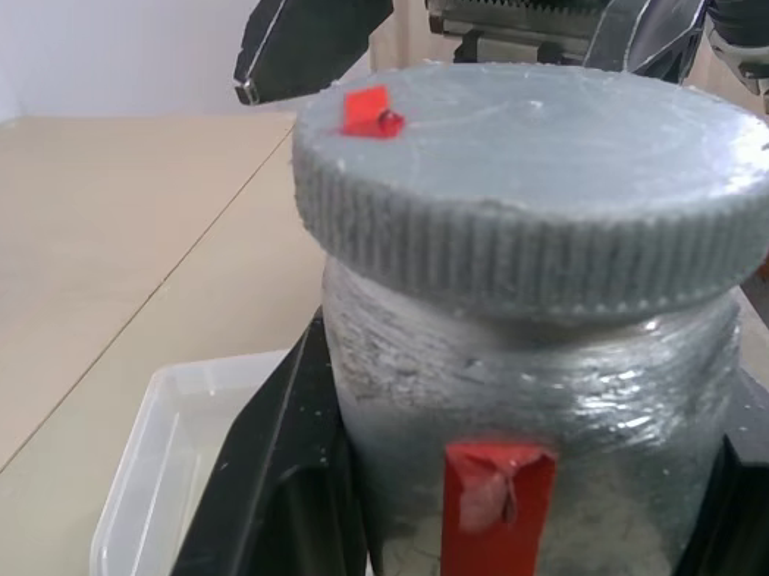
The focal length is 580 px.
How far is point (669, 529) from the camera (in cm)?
6.2
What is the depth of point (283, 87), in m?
0.12
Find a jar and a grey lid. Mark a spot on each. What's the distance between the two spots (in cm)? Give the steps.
Jar: pixel (540, 249), depth: about 5.2 cm
Grey lid: pixel (637, 235), depth: about 5.2 cm
Difference in the image plane: about 0.9 cm
Depth difference = 5.2 - 5.2 = 0.0 cm
Straight-line distance = sqrt(difference in the image plane^2 + depth difference^2) = sqrt(0.9^2 + 0.0^2) = 0.9 cm
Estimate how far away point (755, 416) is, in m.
0.07
